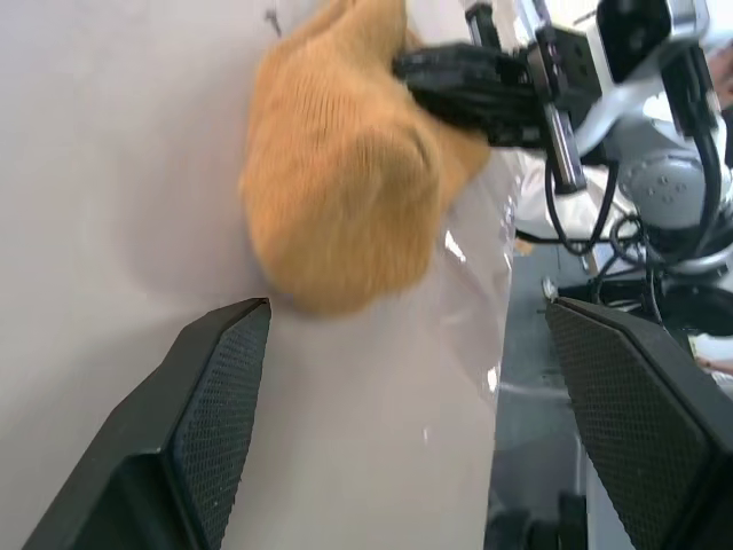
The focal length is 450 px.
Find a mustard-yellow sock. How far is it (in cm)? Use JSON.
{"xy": [352, 177], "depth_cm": 9.4}
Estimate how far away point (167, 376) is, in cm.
7.0
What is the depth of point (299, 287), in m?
0.106
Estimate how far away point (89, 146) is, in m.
0.088
